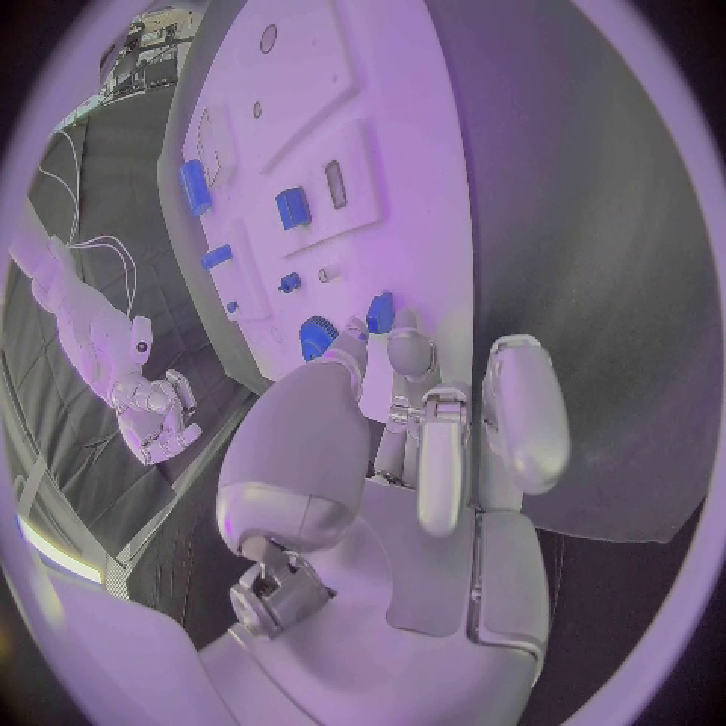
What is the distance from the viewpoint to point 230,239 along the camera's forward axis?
0.203 m

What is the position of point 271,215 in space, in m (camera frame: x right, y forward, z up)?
(-0.089, 0.161, 0.112)

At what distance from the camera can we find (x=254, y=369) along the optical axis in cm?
43.6

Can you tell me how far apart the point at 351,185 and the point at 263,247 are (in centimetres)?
13.2

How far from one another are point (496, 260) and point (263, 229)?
20.6 centimetres

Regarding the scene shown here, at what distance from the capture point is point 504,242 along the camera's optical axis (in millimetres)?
90

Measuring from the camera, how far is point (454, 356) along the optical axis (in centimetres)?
13.9

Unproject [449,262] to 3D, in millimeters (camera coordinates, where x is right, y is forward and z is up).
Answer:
(49, 109, 48)

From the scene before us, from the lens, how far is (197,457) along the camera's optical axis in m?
0.957

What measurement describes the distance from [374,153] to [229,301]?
299 mm

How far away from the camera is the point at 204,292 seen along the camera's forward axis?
415mm

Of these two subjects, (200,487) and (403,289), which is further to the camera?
(200,487)

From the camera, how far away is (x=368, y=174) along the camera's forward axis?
3.92 inches

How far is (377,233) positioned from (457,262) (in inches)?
2.09

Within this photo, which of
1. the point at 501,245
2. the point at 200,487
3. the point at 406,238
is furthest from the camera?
the point at 200,487

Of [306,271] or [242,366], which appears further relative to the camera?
[242,366]

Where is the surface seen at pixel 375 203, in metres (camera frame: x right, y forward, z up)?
(0.005, 0.107, 0.077)

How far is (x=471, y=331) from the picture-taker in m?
0.123

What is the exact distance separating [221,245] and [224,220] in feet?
0.093

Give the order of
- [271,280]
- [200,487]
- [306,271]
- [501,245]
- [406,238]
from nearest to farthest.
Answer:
[501,245] < [406,238] < [306,271] < [271,280] < [200,487]

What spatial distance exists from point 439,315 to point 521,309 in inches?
2.08

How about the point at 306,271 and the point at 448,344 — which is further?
the point at 306,271

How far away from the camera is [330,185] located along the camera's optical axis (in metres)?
0.114
